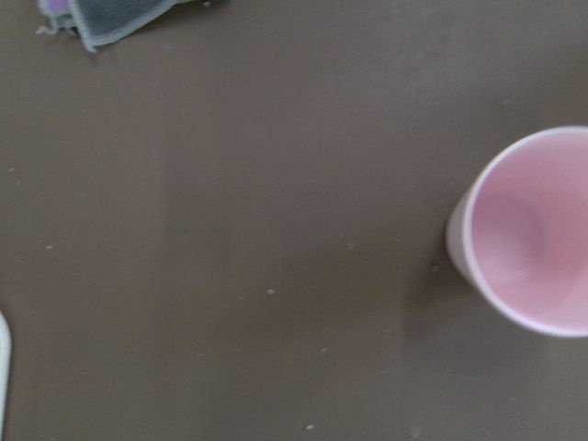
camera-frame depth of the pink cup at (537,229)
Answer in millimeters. 236
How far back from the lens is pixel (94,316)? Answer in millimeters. 273
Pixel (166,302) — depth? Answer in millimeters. 266
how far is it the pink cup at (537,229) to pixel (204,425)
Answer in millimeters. 226
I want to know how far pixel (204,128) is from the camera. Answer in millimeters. 270
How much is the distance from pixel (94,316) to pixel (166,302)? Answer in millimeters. 50
